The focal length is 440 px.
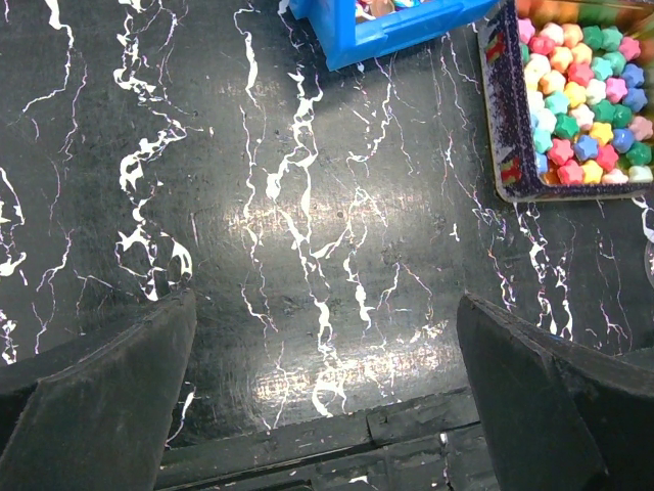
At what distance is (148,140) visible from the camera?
334 mm

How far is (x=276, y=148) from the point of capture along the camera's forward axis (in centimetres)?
35.5

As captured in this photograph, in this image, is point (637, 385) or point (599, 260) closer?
point (637, 385)

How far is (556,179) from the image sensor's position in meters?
0.402

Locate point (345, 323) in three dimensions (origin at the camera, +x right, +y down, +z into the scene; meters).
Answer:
(0.015, 0.062, 0.352)

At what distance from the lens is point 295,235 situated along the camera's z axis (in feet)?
1.151

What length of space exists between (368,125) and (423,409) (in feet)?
0.796

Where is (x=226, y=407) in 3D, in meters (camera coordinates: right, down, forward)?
(-0.074, 0.120, 0.325)

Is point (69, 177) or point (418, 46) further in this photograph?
point (418, 46)

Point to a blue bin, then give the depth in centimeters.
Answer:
(398, 25), 33.0 centimeters

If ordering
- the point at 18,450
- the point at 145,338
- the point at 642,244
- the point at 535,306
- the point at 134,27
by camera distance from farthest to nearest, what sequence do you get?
the point at 642,244 > the point at 535,306 > the point at 134,27 > the point at 145,338 > the point at 18,450

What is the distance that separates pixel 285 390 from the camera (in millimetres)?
336

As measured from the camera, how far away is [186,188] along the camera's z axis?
33.6 cm

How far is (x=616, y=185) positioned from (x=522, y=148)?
0.104 m

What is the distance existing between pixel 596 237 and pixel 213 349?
1.187 feet

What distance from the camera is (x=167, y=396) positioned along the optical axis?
124 mm

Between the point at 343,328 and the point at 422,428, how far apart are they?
0.353 feet

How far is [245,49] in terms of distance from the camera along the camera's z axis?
36.0cm
